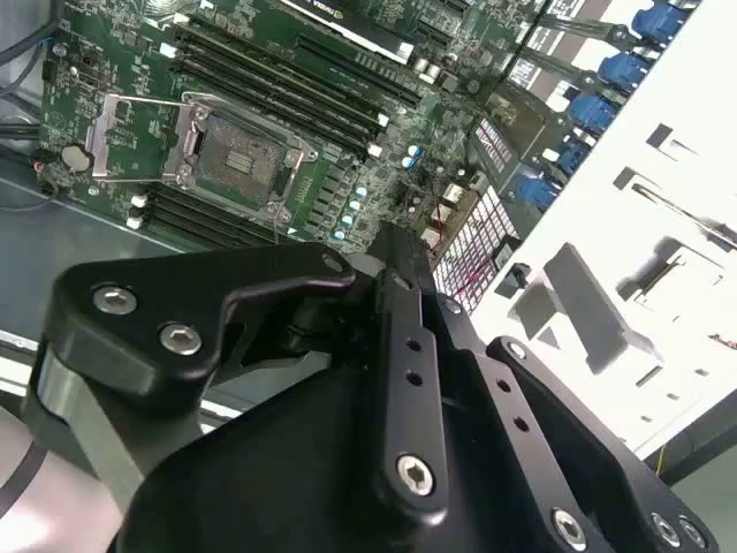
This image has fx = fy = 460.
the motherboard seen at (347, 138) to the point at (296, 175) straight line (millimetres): 49
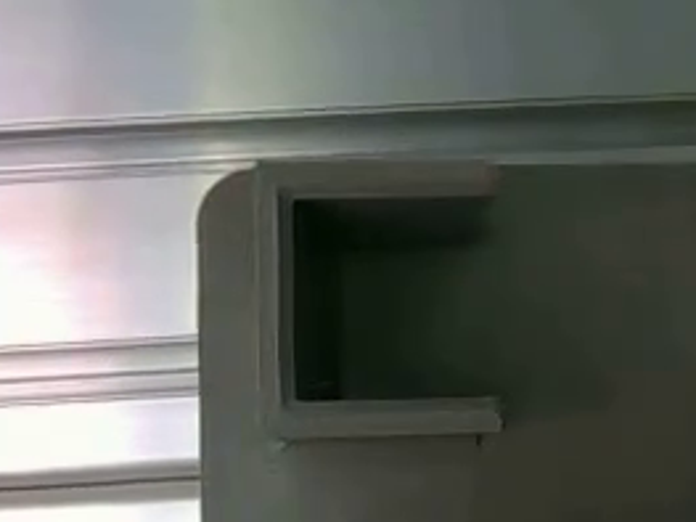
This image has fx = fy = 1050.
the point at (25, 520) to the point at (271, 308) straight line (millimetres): 73
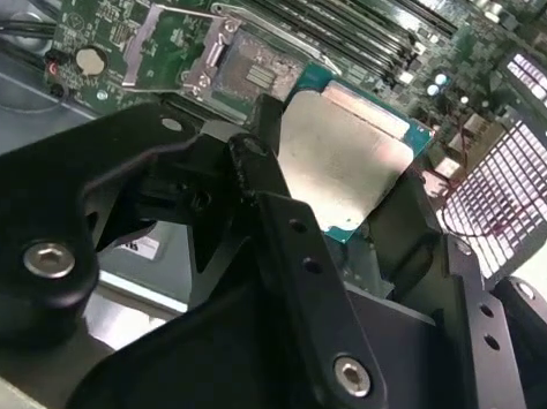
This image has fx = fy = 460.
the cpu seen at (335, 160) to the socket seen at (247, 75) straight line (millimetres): 206
